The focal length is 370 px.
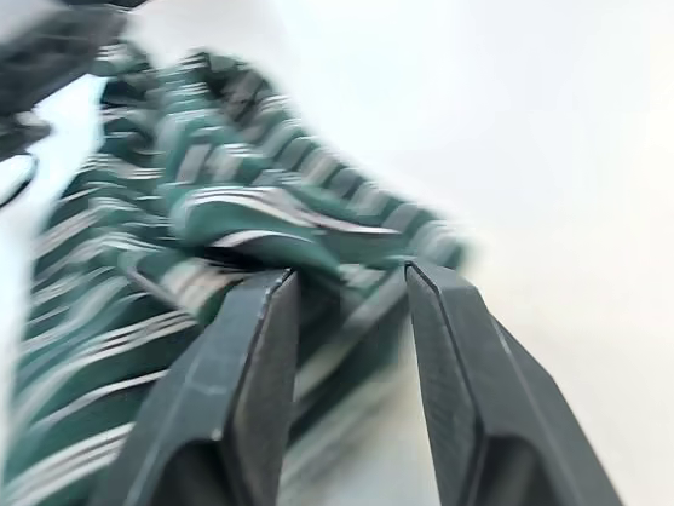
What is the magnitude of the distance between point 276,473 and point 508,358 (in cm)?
4.7

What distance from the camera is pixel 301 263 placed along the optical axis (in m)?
0.091

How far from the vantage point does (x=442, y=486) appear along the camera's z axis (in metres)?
0.066

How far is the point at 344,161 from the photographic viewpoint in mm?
169

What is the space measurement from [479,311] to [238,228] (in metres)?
0.061

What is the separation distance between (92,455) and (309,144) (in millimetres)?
147

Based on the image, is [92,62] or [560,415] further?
[92,62]

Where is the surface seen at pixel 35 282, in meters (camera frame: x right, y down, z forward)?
(-0.157, 0.016, 0.194)

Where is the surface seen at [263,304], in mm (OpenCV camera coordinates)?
(-14, 10, 70)

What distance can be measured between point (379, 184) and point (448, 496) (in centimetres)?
11.7

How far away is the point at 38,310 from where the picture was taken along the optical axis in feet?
0.572

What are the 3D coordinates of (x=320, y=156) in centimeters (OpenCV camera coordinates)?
(-0.8, -4.5, 17.4)

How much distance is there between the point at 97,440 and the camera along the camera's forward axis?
0.347 feet

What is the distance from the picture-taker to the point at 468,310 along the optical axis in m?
0.067

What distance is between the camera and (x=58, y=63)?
7.65 inches

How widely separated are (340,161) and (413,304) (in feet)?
0.333

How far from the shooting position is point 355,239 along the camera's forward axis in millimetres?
126

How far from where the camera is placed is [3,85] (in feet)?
0.642

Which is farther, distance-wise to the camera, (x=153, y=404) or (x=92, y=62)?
(x=92, y=62)

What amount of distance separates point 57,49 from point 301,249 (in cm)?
19.5
